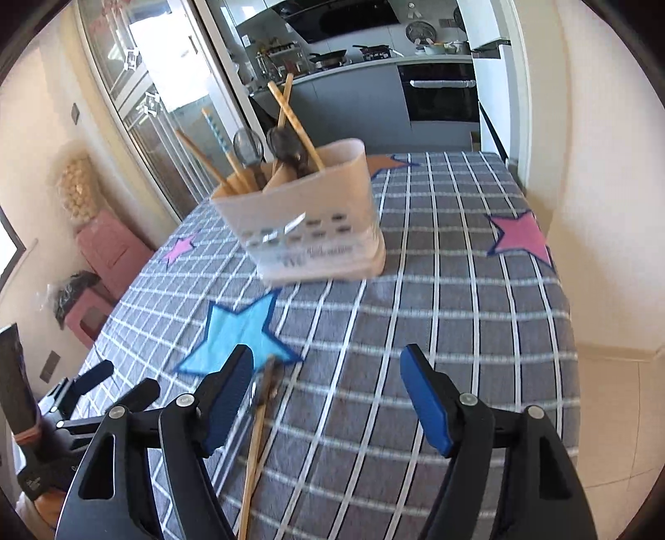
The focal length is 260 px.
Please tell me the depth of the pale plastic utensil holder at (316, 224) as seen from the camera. 230 millimetres
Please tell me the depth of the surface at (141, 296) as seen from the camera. 418 millimetres
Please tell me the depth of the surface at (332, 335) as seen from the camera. 240 millimetres
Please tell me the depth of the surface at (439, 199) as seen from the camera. 332 millimetres
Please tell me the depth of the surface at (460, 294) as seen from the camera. 223 millimetres
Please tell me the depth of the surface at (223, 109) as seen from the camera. 511 millimetres
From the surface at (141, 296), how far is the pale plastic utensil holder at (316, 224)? 416 millimetres
